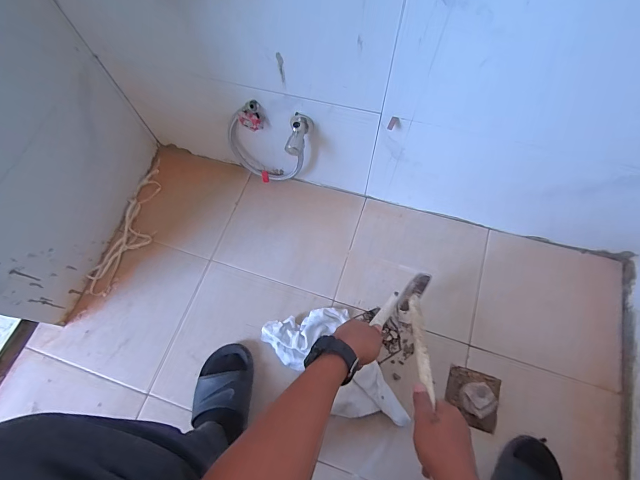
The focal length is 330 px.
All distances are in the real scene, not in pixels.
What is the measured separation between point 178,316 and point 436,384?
56.0 cm

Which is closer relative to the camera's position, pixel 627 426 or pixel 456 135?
pixel 456 135

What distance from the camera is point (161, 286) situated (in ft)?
2.480

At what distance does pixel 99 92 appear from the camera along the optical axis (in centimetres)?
68.0

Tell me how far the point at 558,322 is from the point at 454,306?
218 mm

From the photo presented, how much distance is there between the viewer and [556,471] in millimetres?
592

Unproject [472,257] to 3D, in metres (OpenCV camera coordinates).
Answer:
(0.357, 0.041, 0.782)

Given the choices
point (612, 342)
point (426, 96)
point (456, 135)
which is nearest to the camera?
point (426, 96)

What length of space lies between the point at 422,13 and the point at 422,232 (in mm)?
487

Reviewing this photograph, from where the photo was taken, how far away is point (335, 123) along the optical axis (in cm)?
62.5

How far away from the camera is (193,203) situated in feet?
2.770

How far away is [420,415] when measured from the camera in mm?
439

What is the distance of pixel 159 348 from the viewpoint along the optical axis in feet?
2.338

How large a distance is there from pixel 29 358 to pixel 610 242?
4.284 ft

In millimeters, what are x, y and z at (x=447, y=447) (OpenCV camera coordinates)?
(150, 244, 393)

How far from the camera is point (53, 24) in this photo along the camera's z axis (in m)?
0.565

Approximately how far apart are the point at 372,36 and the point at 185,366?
0.690 meters

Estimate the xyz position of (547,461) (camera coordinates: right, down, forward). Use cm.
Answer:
(40.8, 39.8, 60.1)

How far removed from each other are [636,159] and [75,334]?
109.5 centimetres

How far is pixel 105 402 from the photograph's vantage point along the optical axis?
0.683 meters

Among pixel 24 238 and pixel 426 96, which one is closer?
pixel 426 96

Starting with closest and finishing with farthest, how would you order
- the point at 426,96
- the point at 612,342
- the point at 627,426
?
the point at 426,96 → the point at 627,426 → the point at 612,342

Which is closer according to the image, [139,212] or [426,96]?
[426,96]
